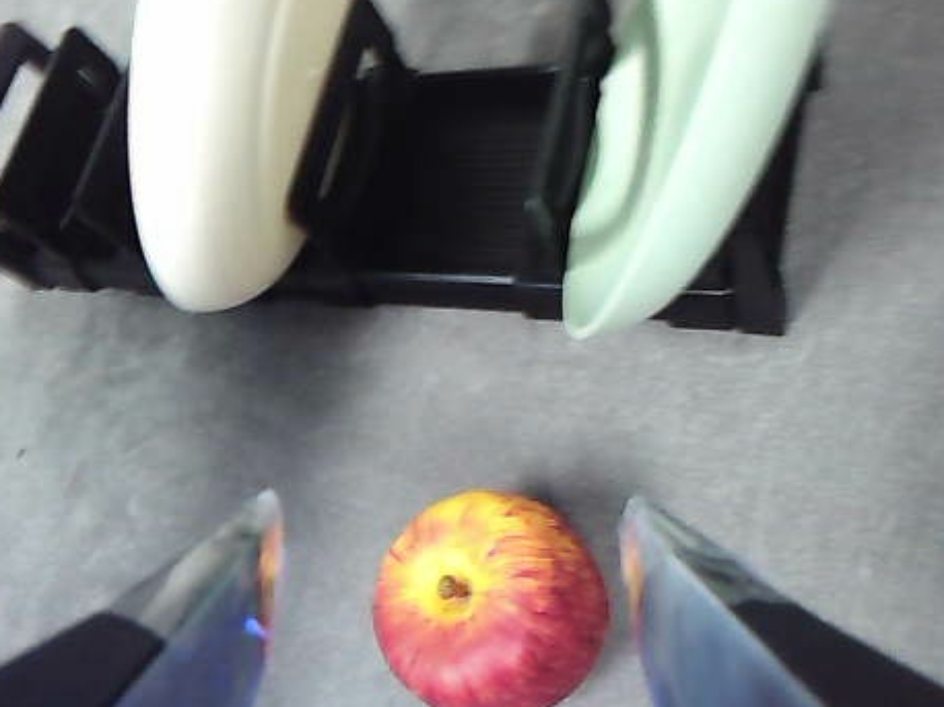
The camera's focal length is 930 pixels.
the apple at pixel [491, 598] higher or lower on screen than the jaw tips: lower
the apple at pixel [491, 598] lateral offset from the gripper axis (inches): 0.4 right
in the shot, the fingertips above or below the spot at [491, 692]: above
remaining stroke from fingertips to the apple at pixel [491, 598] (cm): 11.5
